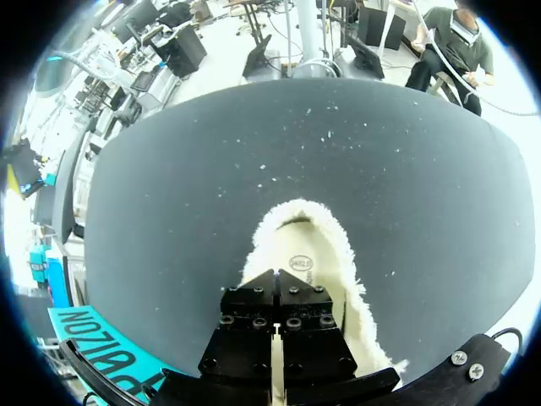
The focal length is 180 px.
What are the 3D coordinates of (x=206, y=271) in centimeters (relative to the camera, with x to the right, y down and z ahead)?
(-7.2, 6.3, 16.2)

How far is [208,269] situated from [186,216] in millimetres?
61

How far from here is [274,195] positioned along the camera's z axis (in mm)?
162

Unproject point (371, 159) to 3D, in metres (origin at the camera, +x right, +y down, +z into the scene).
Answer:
(0.090, -0.049, 0.152)

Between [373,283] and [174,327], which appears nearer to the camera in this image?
[373,283]

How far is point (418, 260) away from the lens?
0.127 metres

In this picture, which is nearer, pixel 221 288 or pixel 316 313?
pixel 316 313

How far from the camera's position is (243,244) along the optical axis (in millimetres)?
159

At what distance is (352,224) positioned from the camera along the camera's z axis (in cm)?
14.6

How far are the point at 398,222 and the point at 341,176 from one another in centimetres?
7.0

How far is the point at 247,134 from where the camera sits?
0.588ft

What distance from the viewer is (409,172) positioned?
142mm

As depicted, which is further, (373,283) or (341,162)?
(341,162)

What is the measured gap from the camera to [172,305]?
162mm

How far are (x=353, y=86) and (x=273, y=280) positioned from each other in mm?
229

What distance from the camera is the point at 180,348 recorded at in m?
0.151

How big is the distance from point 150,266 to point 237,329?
18.1cm

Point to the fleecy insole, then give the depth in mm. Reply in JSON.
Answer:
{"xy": [297, 233], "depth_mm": 122}
